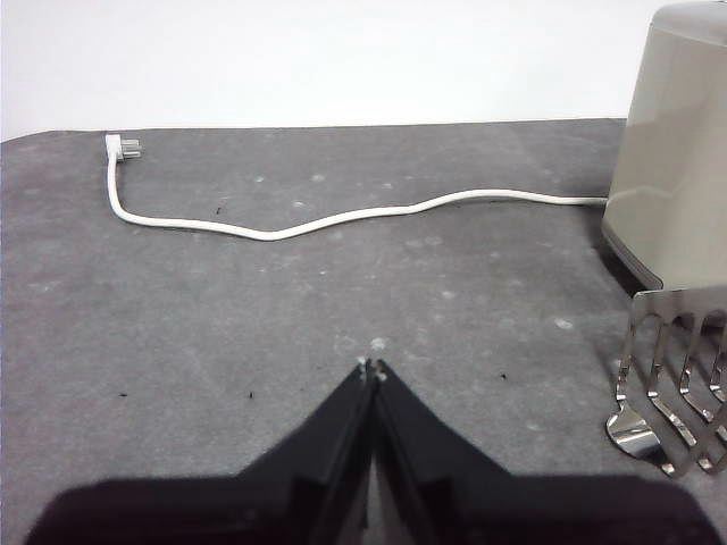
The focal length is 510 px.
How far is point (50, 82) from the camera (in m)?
0.686
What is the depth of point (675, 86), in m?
0.309
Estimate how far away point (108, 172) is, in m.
0.554
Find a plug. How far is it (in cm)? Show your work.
Location: (119, 148)
Edges: (107, 147), (141, 147)
Size in the image = 141 - 107 = 34 px
Physical size: about 4.0 cm
Distance = focal length * physical size / size in the image = 510 * 4.0 / 34 = 60.0 cm
